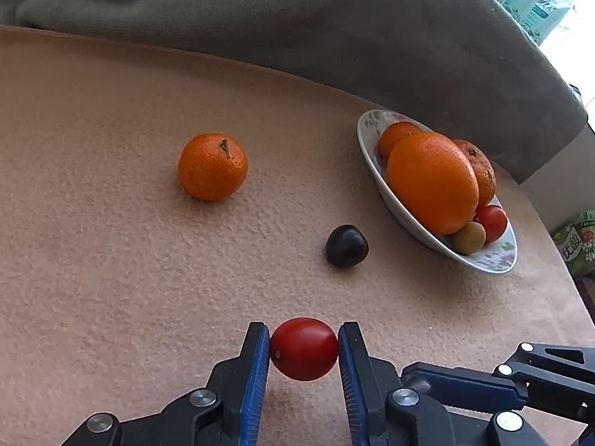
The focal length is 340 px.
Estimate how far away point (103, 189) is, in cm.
15.1
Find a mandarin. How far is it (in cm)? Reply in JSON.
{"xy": [213, 166], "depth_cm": 16.2}
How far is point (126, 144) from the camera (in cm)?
17.4
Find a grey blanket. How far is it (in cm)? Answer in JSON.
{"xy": [227, 1], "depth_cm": 20.2}
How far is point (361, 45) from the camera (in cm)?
25.8
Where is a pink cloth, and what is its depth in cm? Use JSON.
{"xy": [31, 208], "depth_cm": 12.4}
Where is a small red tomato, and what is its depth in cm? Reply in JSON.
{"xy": [304, 351], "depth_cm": 11.4}
